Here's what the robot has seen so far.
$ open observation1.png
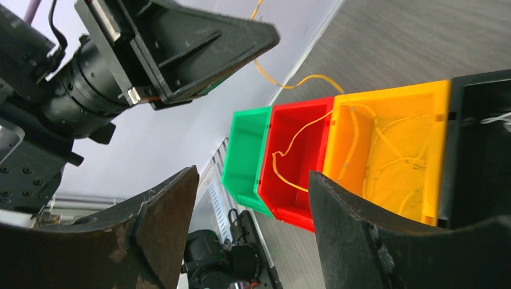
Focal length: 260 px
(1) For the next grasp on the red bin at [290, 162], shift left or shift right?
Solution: Right
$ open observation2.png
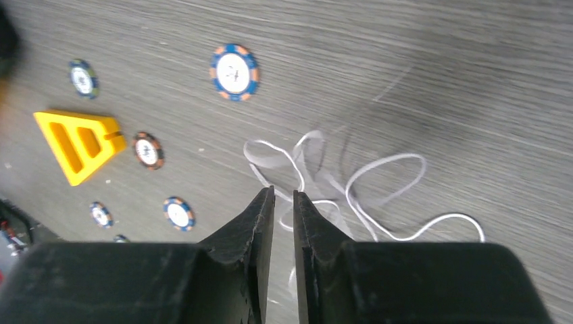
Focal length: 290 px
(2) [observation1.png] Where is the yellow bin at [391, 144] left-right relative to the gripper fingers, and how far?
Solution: 17.2 centimetres right
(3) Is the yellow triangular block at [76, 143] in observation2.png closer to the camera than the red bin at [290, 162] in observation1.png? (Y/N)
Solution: Y
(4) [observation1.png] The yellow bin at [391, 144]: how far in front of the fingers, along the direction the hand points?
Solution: 12.6 centimetres
